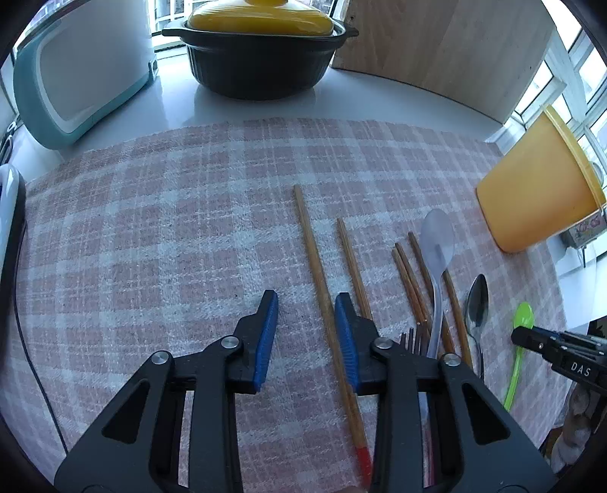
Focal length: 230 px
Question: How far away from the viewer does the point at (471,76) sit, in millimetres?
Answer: 281 millimetres

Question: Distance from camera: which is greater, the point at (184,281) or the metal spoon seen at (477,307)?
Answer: the metal spoon seen at (477,307)

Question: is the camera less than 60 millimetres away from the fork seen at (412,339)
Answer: no

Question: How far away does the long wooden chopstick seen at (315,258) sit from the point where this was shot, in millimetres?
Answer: 138 millimetres

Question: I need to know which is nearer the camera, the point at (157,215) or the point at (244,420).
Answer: the point at (244,420)

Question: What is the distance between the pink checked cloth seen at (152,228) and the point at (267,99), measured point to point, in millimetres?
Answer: 159 millimetres

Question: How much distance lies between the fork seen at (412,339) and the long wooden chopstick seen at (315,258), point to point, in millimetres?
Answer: 84 millimetres

